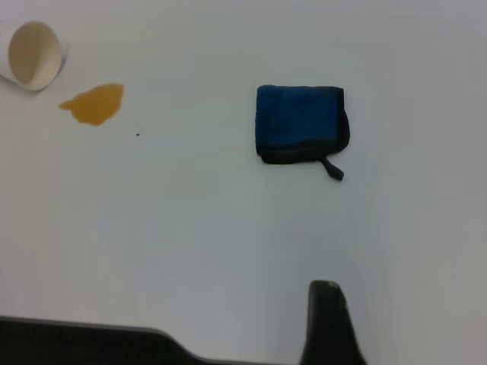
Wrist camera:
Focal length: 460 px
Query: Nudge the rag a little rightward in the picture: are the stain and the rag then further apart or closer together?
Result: further apart
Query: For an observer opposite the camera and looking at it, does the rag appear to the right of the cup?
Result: no
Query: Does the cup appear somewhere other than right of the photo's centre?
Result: yes
